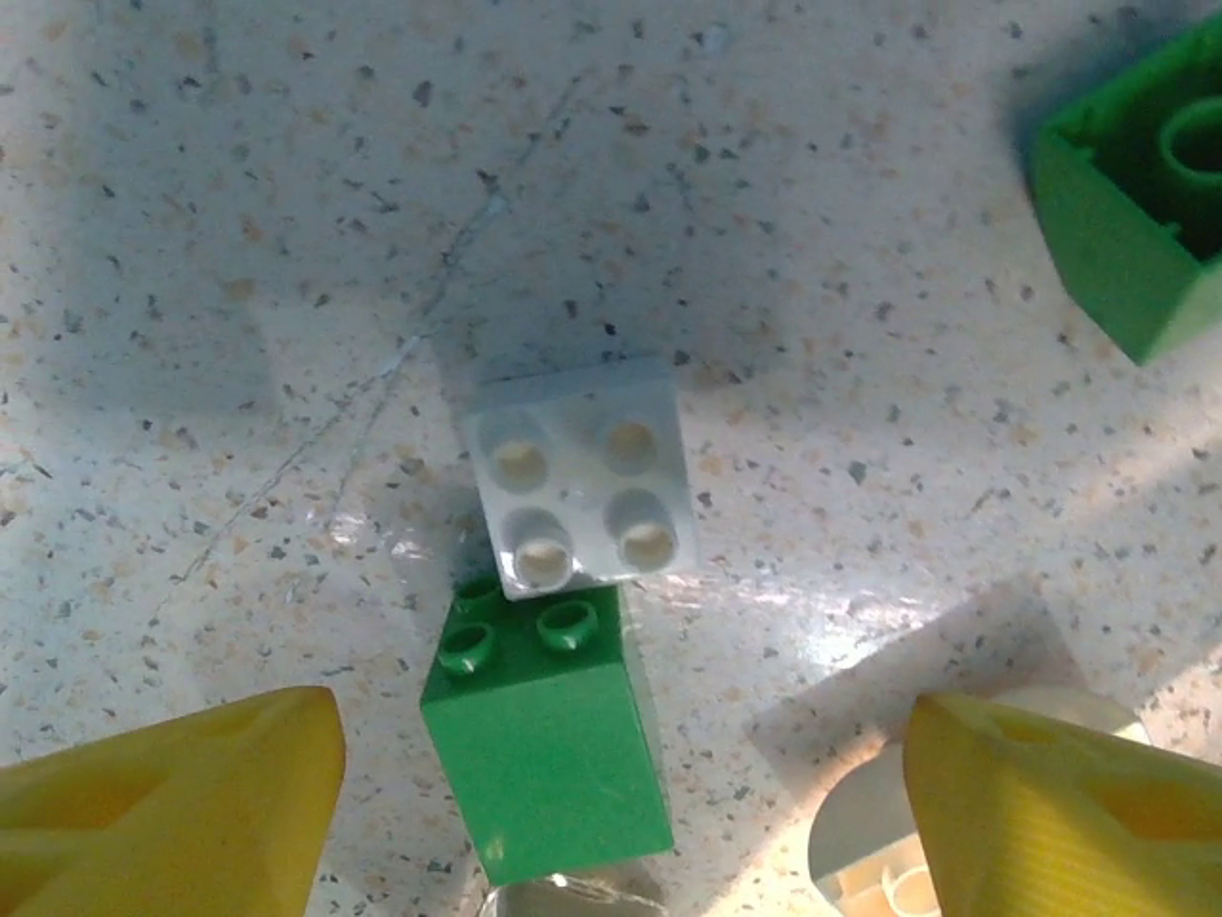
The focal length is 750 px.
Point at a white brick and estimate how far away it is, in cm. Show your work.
Location: (577, 472)
Opposite edges: (563, 373), (599, 585)
Size in the image = sqrt((599 - 563)^2 + (585 - 373)^2) = 215 px
Real size ≈ 3.4 cm
Distance from the camera = focal length * real size / size in the image = 750 * 3.4 / 215 = 11.9 cm
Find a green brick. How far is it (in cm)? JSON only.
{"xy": [545, 738], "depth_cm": 11.2}
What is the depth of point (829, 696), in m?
0.15
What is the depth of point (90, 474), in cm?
12.8
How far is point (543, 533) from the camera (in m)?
0.11
